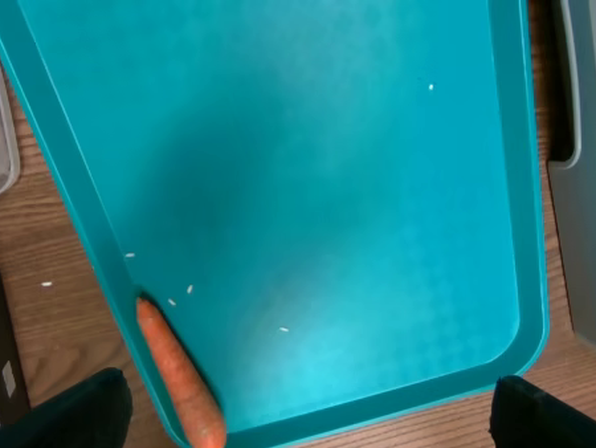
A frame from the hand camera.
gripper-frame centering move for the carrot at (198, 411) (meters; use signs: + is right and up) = -0.082, -0.173
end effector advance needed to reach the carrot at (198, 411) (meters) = 0.150
